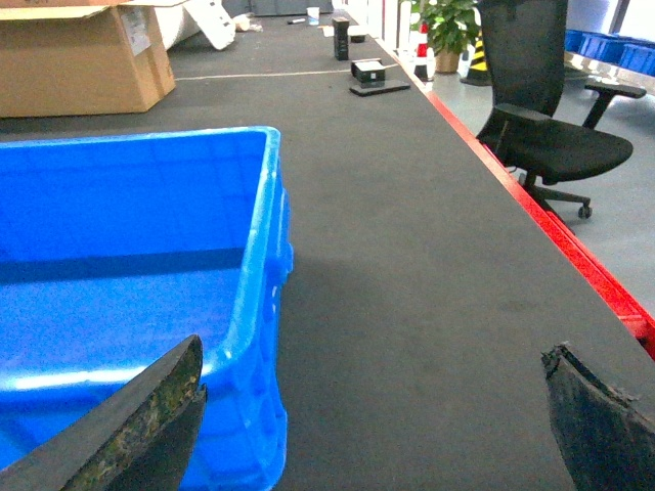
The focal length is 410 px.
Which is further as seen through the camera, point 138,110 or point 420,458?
point 138,110

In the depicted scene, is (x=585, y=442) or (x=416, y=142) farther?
(x=416, y=142)

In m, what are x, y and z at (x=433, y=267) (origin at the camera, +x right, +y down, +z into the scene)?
(0.126, 0.017, 0.528)

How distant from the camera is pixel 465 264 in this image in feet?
1.75

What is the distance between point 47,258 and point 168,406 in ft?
1.86

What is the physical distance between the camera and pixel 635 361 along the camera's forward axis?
400 mm

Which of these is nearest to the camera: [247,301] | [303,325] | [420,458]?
[247,301]

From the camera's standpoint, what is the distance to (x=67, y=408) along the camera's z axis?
0.694 feet

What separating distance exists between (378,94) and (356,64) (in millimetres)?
164

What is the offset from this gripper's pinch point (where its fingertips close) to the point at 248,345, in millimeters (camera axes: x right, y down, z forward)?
(-55, 26, 119)

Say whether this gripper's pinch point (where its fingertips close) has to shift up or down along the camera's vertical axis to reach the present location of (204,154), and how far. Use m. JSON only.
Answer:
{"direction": "up", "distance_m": 0.131}

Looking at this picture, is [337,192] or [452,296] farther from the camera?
[337,192]

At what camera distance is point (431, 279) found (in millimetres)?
508

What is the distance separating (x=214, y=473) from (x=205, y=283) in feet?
0.84

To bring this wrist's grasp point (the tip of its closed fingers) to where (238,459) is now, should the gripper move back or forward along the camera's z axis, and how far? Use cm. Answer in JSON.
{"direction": "forward", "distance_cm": 17.0}

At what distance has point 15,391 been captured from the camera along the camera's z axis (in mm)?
200

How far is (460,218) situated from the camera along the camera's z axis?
0.63 m

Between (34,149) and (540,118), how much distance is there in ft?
5.12

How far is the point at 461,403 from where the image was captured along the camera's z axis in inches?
14.51

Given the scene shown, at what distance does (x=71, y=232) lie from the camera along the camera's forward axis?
1.671 feet

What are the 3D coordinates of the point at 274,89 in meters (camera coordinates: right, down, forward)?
(-0.174, -0.476, 1.189)

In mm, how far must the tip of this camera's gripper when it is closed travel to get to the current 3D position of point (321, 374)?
311

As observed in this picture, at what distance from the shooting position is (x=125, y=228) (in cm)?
50.8

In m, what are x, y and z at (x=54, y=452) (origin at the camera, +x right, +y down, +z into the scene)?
(-0.046, 0.032, 0.067)

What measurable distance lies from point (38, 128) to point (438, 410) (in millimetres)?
1106

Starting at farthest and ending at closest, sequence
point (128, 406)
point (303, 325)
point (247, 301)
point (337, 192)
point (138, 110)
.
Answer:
point (138, 110) > point (337, 192) > point (303, 325) > point (247, 301) > point (128, 406)

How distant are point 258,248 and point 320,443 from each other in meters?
0.18
